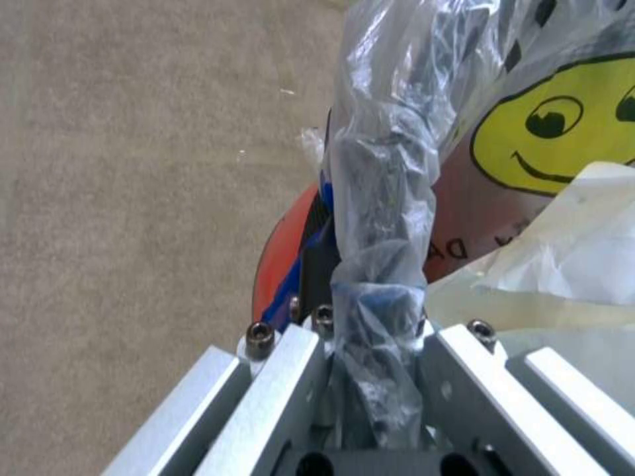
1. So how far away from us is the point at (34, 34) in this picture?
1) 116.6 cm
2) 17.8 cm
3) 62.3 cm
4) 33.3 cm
3
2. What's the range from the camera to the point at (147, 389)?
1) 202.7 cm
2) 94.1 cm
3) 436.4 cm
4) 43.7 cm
4
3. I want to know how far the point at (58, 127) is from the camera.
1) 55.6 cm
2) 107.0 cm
1
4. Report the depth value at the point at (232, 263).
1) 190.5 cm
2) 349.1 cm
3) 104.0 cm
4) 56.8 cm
4
